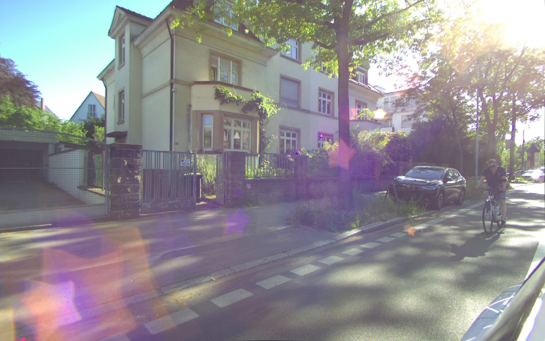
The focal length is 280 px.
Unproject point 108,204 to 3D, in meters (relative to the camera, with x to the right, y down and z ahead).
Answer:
(-3.93, 0.87, 6.91)

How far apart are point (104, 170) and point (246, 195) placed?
4.33m

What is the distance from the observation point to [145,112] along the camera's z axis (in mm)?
15820

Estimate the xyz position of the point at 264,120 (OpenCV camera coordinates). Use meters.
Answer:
(-0.29, -2.70, 16.88)

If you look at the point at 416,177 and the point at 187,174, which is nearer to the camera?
the point at 187,174

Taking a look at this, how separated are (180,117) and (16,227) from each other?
27.3ft

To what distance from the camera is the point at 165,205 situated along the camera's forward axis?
7891 millimetres

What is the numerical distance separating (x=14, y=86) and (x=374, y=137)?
43428 millimetres

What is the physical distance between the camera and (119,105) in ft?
56.9

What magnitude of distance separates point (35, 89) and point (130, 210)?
156 feet

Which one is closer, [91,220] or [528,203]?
[91,220]

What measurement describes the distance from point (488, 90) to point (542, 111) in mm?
10853

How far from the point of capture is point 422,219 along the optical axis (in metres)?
8.56

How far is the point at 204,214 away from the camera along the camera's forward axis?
307 inches

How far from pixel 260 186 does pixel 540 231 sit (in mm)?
7652

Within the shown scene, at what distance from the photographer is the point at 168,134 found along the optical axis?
1352cm

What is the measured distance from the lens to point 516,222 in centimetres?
794

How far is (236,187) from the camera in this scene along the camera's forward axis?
9.35 m

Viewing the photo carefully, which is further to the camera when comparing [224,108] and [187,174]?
[224,108]

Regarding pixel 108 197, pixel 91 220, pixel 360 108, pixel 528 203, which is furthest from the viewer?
pixel 360 108

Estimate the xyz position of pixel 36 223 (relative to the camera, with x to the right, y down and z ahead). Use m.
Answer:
(-4.94, 1.14, 5.98)

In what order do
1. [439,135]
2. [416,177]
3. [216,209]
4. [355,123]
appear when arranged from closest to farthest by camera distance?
[216,209]
[416,177]
[355,123]
[439,135]

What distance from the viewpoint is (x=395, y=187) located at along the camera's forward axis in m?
9.59
